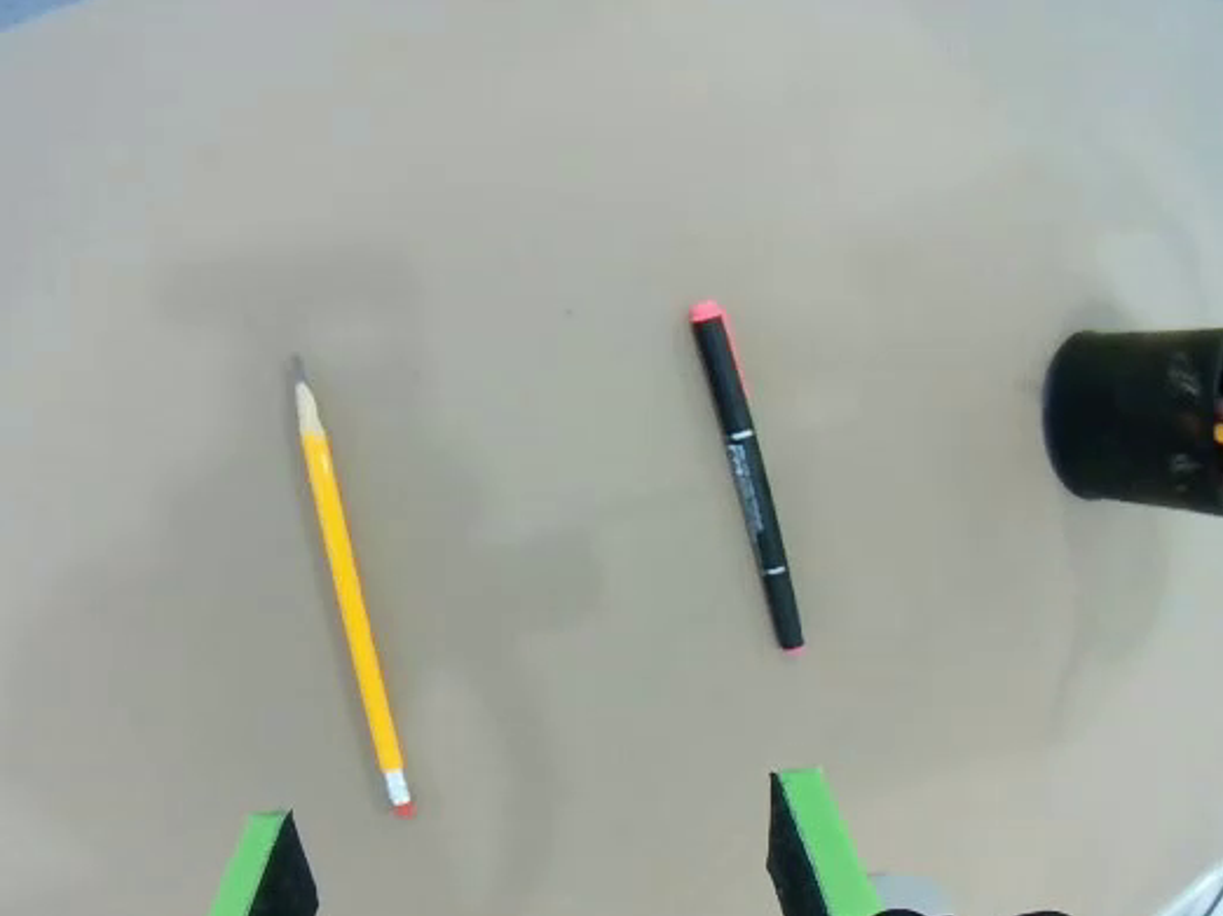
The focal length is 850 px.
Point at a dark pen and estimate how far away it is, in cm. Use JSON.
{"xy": [711, 324], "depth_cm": 28.7}
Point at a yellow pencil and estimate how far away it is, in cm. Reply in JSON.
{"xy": [315, 439], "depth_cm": 26.6}
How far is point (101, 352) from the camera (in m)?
0.252
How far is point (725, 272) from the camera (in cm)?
29.4
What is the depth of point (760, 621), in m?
0.318
